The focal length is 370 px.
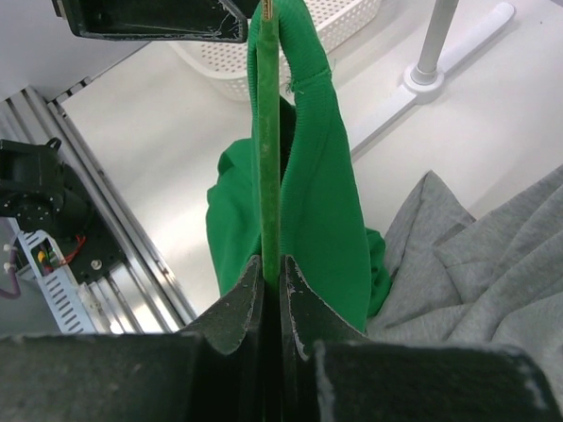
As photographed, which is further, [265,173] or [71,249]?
[71,249]

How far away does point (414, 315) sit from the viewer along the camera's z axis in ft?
1.283

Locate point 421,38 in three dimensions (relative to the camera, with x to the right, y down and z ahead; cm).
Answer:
(22.1, -27.3, 57.8)

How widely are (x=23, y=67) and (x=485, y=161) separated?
74.8cm

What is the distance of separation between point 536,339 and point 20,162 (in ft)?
1.711

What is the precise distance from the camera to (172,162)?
0.556 m

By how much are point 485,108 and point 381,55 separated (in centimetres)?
17.5

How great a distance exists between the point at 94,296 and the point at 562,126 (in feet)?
2.176

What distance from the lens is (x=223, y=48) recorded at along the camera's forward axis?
24.46 inches

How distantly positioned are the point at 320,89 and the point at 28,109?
2.226 feet

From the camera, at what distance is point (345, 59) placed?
1.912ft

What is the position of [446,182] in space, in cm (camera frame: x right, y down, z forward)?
(21.6, -3.7, 48.2)

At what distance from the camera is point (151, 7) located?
185 mm

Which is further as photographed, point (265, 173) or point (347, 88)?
point (347, 88)

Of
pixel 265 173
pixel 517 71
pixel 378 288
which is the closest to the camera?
pixel 265 173

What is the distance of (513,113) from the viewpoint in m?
0.506

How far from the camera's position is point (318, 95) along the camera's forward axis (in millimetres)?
146

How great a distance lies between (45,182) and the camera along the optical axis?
0.420 metres

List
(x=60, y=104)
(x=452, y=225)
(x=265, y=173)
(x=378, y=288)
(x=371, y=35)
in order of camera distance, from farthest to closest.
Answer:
(x=60, y=104)
(x=371, y=35)
(x=452, y=225)
(x=378, y=288)
(x=265, y=173)

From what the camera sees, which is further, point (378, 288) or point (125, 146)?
point (125, 146)

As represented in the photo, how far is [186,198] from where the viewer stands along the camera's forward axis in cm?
52.9

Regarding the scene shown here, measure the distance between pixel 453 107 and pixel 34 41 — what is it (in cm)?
67.5

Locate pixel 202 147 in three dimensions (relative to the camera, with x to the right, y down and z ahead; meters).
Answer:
(-0.119, -0.095, 0.558)
